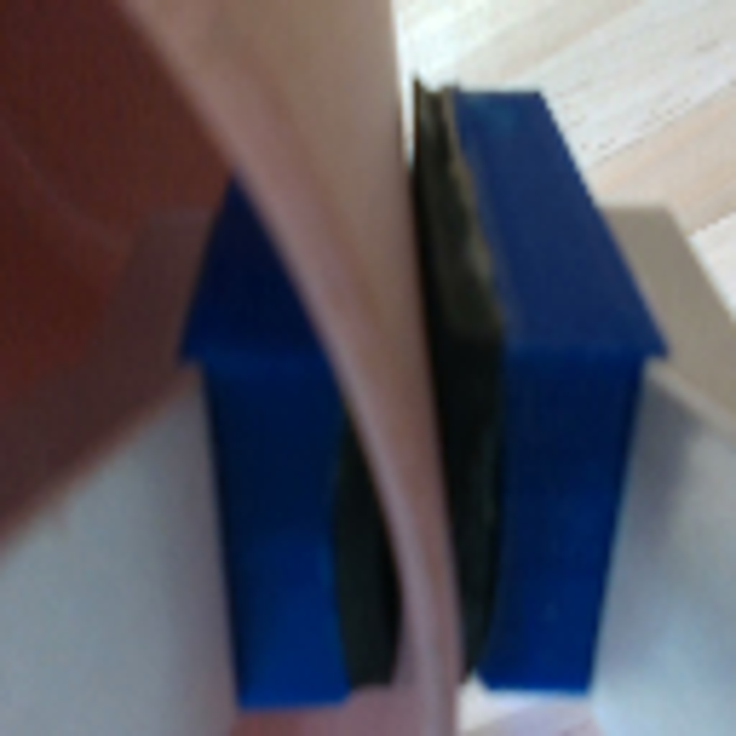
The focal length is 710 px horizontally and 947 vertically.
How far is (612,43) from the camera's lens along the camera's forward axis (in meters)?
0.251

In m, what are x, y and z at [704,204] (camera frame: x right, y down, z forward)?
(0.127, -0.046, 0.272)

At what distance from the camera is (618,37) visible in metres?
0.251

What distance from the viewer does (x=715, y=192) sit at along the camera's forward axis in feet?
0.887

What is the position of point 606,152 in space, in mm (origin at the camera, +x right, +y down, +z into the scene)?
(88, -59, 265)

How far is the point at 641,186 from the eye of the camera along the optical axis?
27.0 centimetres

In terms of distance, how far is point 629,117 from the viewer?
0.855 feet

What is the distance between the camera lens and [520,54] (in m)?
0.252

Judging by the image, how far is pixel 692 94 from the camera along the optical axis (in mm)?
257

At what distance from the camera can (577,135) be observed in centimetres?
26.3

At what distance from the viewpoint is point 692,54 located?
25.2 cm

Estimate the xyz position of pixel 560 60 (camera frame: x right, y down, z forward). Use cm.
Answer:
(6.8, -8.1, 25.4)
